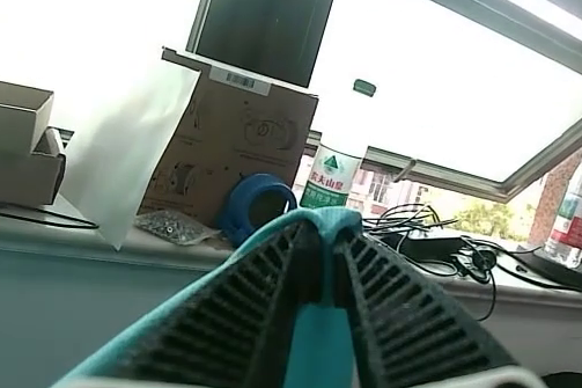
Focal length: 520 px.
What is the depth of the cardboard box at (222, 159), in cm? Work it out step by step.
Physical size ≈ 19.8 cm
Edge pixels: (209, 225), (241, 70)
Apparent size = √((241 − 209)² + (225 − 70)²) = 158 px
Depth = focal length × physical size ÷ apparent size = 520 × 19.8 ÷ 158 = 65.2 cm
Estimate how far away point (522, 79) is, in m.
1.176
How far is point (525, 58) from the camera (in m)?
1.163
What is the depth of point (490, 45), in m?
1.119
